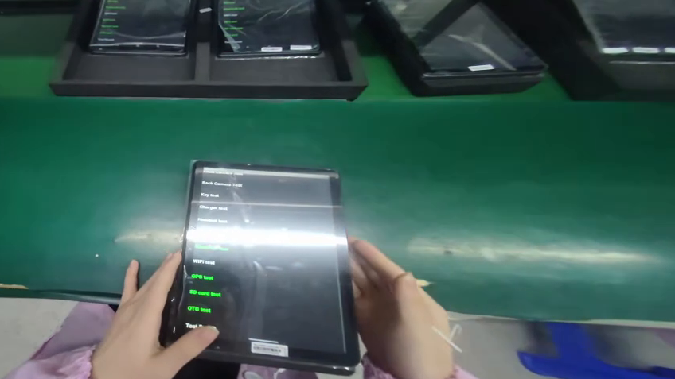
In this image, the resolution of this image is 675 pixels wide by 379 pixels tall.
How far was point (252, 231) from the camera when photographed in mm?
259

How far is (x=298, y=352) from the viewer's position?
9.30 inches

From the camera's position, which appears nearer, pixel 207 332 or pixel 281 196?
pixel 207 332

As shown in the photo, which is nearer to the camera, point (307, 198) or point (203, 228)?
point (203, 228)

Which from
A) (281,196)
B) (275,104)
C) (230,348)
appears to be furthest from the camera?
(275,104)

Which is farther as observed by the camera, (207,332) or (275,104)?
(275,104)

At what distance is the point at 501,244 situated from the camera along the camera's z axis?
42.3 centimetres

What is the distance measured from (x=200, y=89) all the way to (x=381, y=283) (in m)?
0.359

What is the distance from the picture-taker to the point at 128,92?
268 millimetres

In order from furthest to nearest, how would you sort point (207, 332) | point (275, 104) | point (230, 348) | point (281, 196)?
point (275, 104), point (281, 196), point (230, 348), point (207, 332)

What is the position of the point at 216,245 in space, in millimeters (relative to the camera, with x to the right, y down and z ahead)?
(-98, 73, 234)

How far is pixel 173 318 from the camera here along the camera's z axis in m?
0.192

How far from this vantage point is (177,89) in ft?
0.991

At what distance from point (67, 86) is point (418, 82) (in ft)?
1.614

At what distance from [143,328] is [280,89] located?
403 mm

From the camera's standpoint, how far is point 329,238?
0.294 m

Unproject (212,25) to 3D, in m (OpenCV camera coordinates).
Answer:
(-0.167, -0.354, 0.387)

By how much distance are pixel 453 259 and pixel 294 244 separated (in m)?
0.183

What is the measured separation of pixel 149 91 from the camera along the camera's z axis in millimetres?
281

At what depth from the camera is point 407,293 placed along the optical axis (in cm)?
25.9

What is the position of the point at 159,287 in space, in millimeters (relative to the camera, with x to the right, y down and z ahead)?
(-124, 110, 172)

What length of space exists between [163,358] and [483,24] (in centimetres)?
71.4

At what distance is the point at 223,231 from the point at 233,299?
8.3 cm
